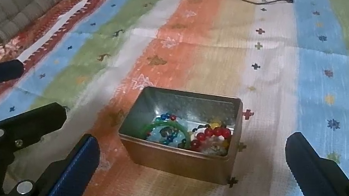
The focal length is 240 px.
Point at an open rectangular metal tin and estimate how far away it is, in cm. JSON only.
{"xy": [157, 159], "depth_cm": 28.0}
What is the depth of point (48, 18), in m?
0.715
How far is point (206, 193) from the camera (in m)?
0.266
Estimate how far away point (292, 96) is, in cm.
36.8
